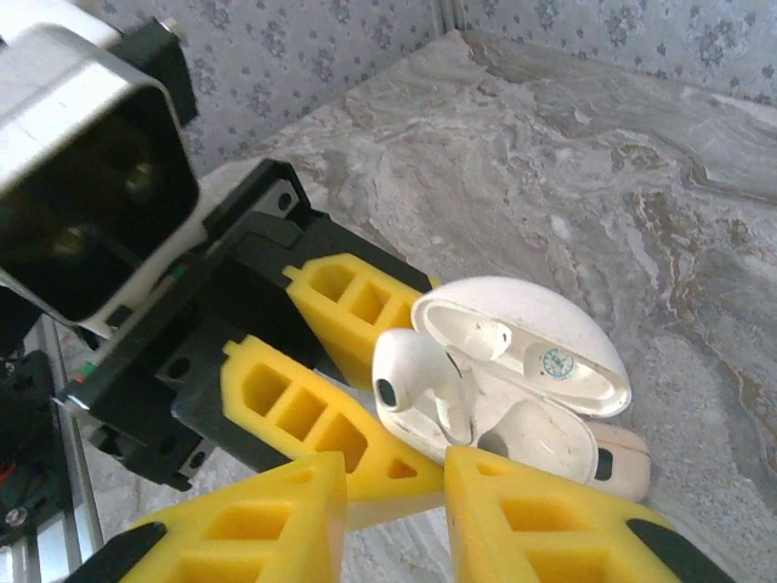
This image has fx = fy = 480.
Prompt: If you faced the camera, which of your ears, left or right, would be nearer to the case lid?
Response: left

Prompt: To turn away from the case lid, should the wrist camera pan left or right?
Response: left

